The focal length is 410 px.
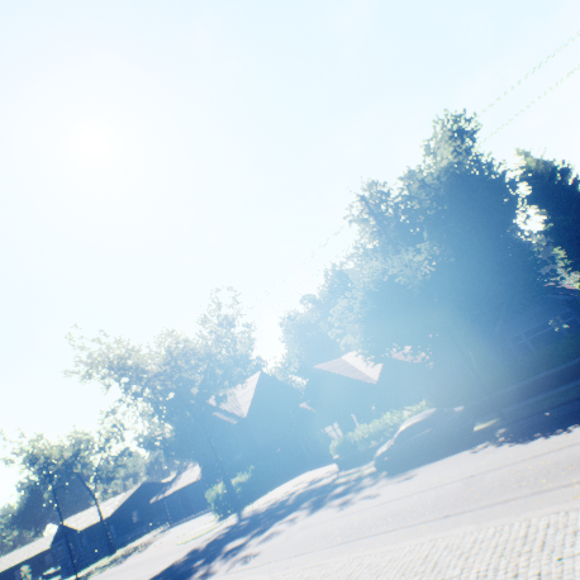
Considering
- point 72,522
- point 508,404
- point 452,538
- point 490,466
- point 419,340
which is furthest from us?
point 72,522

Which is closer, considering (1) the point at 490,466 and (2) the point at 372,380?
(1) the point at 490,466

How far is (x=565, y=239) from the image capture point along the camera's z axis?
66.6 feet

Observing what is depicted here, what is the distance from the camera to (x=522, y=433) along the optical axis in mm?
14496

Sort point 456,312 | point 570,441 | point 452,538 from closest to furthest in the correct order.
point 452,538 → point 570,441 → point 456,312

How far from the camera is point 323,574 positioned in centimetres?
1055

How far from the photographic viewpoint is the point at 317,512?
59.0 ft

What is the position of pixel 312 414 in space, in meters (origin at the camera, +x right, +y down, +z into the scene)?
(1.94, 11.42, 36.89)

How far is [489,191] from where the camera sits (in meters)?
18.5

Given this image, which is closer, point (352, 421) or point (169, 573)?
point (169, 573)

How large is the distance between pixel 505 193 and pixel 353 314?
9.50 m

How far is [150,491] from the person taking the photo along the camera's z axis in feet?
208

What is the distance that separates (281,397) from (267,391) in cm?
224

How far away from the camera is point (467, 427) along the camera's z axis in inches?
669

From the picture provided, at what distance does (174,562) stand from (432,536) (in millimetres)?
19424

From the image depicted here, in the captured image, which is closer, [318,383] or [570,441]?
[570,441]

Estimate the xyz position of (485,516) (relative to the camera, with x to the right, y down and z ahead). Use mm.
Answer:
(4449, 5181, 9384)

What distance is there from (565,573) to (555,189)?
19413 millimetres

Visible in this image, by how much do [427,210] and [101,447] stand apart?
5217 cm

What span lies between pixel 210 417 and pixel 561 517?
42.5m

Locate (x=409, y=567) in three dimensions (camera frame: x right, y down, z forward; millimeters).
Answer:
(2490, 5840, 8533)

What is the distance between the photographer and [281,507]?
23437 millimetres

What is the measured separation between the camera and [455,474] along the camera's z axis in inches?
537
